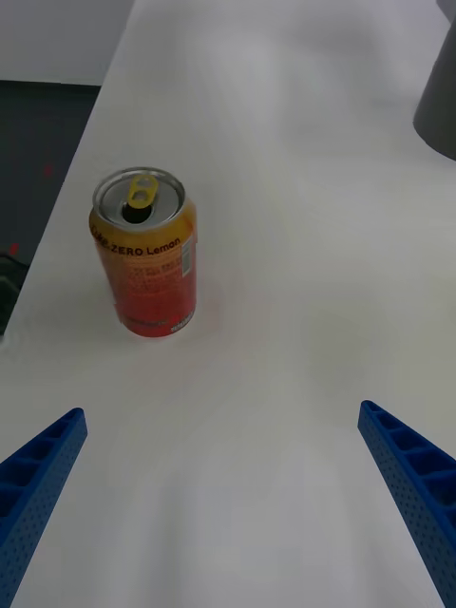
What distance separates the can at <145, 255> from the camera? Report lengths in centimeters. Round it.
22
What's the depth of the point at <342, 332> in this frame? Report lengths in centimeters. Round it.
32
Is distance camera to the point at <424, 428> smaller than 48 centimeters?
yep
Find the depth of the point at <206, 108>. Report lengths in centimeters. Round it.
50
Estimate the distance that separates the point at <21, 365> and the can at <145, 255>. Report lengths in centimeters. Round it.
15
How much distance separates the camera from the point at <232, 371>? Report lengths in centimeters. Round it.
29
